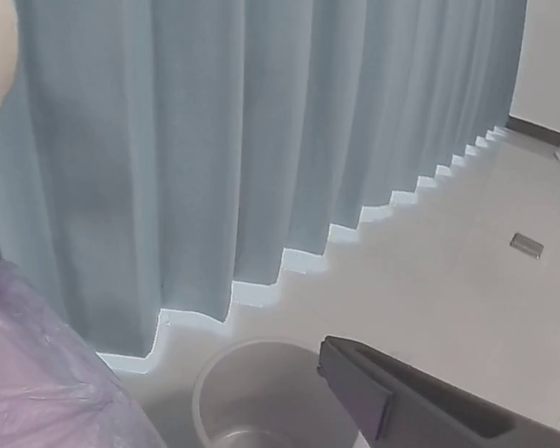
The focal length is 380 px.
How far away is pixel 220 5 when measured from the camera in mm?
510

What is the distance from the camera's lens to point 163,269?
0.757 meters

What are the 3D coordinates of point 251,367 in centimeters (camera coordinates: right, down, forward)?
(-3.4, 21.8, 57.5)

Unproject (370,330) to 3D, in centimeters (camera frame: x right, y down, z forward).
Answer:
(22.9, 25.9, 96.9)

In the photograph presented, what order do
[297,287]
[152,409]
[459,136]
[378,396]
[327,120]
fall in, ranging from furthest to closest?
[459,136]
[297,287]
[327,120]
[152,409]
[378,396]

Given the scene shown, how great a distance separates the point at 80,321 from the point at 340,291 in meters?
0.681

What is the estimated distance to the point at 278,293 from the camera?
100.9cm

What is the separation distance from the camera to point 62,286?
57.8cm

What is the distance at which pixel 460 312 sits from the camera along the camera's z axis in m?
1.032

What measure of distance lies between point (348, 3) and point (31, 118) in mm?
686

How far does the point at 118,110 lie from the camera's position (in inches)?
17.63

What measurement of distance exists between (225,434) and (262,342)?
0.648 ft

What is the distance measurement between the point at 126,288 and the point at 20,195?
0.249 metres

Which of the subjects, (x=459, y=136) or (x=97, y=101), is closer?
(x=97, y=101)

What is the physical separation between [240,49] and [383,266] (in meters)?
0.815

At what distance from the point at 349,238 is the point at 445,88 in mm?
643

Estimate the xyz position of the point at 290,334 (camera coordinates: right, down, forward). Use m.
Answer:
(0.031, 0.256, 0.908)

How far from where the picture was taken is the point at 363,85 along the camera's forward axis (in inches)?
37.85

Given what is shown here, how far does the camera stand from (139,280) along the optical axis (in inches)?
23.45

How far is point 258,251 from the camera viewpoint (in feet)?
2.951

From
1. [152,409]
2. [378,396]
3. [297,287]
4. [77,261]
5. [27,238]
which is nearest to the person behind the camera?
[378,396]

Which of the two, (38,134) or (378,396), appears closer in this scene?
(378,396)

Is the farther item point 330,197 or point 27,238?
point 330,197
